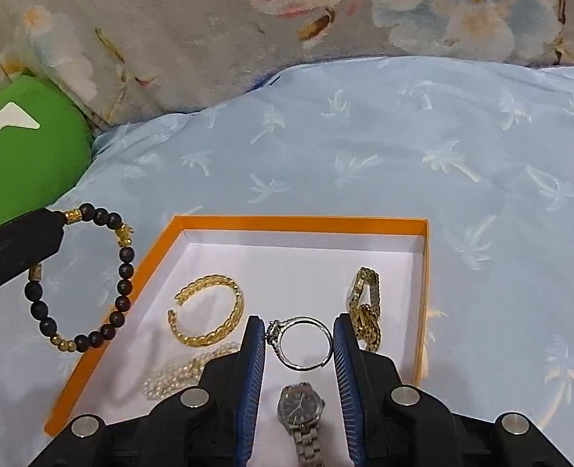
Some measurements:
(1) distance from camera to the orange box at x=298, y=224 in mm?
Solution: Roughly 267 mm.
(2) Tell me the distance from the viewpoint to pixel x=469, y=140. (Unit: mm)
Solution: About 296 mm.
(3) What's the distance to pixel x=260, y=416 from the camera position in mm?
Solution: Close to 190 mm.
